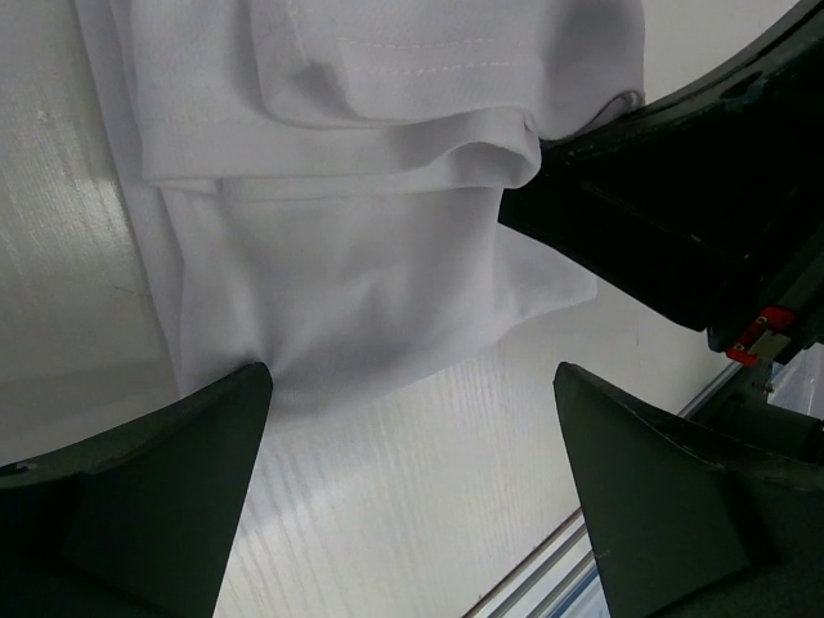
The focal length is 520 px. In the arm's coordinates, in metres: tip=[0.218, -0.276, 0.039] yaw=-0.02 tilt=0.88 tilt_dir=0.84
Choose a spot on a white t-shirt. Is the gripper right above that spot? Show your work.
White t-shirt: pixel (374, 298)
Where the gripper would land: (351, 352)
Offset right in the picture ≈ 0.008 m
Offset up in the picture ≈ 0.017 m
Picture right, in the arm's axes = (cos(yaw), sin(yaw)) = (cos(-0.02), sin(-0.02)) = (1.000, -0.020)
Picture up, in the arm's axes = (-sin(yaw), cos(yaw)) = (0.020, 1.000)
Move = offset right × picture right + offset up × picture up = 0.008 × (1.000, -0.020) + 0.017 × (0.020, 1.000) = (0.008, 0.017) m
Goal = tip + move = (0.218, -0.276) + (0.008, 0.017) = (0.226, -0.259) m
Distance to move = √(0.008² + 0.017²) = 0.019 m
Lined up (within 0.02 m)? 0.019 < 0.02, so yes
